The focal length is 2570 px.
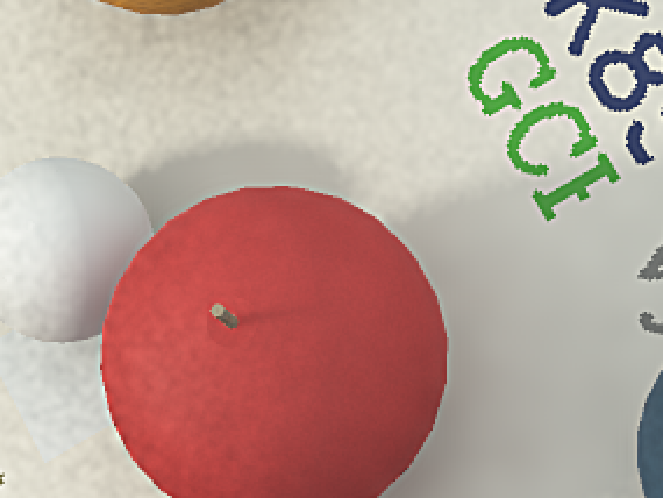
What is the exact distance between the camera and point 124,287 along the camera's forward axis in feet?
1.686

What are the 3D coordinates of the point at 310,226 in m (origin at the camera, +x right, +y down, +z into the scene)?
(-0.004, -0.004, 0.505)

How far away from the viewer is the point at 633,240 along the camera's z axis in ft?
1.795

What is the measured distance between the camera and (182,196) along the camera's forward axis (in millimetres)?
574

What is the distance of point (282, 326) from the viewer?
19.42 inches

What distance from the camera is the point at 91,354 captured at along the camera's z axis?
0.570m

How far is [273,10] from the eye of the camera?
58.1 cm

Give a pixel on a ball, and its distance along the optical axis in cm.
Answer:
(54,247), 53.6 cm

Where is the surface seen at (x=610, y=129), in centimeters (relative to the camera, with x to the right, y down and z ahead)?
(6.0, -2.6, 55.5)

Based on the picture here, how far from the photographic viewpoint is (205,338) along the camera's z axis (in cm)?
49.5

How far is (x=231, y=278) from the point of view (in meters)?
0.498
